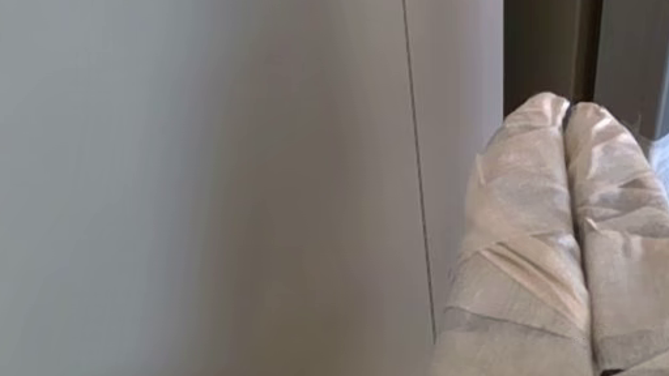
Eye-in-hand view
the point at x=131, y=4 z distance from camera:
12.8 inches.
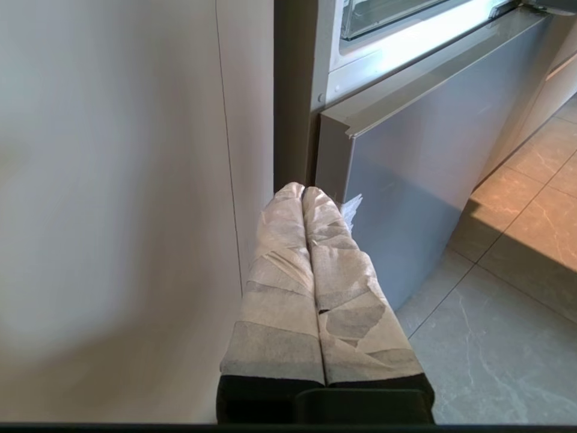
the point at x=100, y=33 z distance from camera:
10.2 inches.
